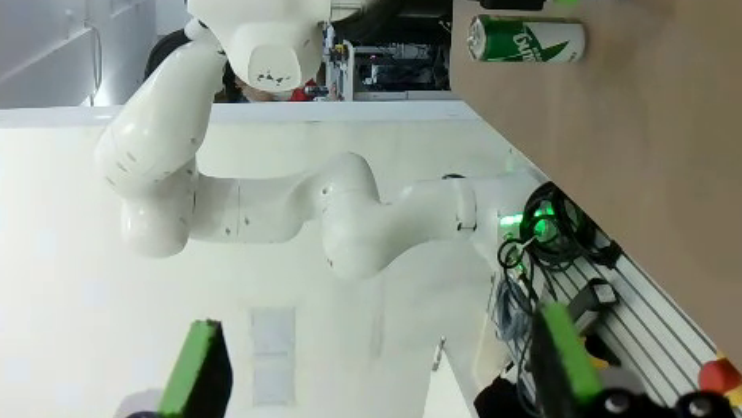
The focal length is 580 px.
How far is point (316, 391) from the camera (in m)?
2.242
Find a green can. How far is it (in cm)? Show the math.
Position in the image: (528, 38)
Edge pixels: (525, 63), (528, 20)
Span in pixels = sqrt((528 - 525)^2 + (63 - 20)^2) = 43 px
Actual span: about 4.6 cm
Distance from the camera = focal length * actual span / span in pixels = 580 * 4.6 / 43 = 62.0 cm
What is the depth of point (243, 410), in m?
2.228
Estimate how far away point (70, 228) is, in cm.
186.1
